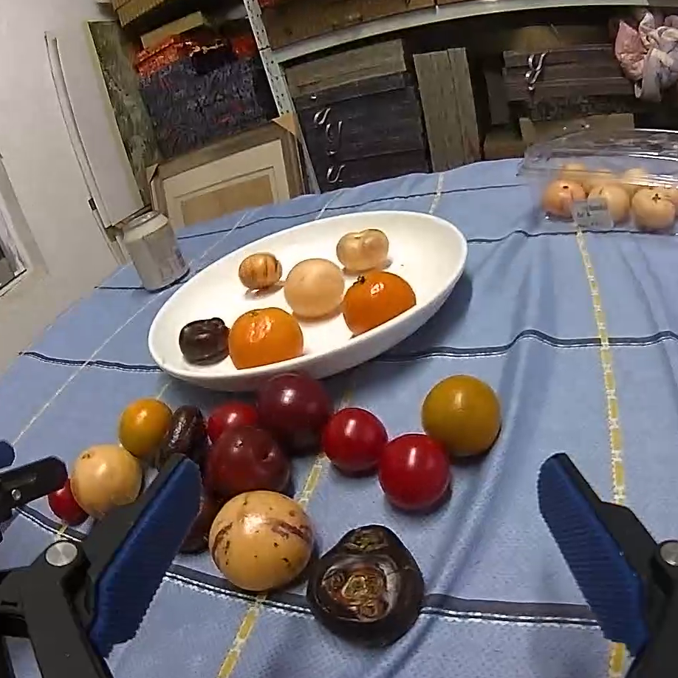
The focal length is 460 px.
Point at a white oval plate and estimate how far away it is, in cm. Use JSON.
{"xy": [426, 246], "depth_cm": 37.6}
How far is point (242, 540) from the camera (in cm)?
16.1
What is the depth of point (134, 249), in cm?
49.4
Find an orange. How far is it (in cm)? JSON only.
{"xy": [266, 336], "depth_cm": 26.7}
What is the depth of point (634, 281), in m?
0.29
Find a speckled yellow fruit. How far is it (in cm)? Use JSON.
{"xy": [262, 536], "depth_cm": 16.3}
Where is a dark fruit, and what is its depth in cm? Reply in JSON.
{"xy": [365, 589], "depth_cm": 14.4}
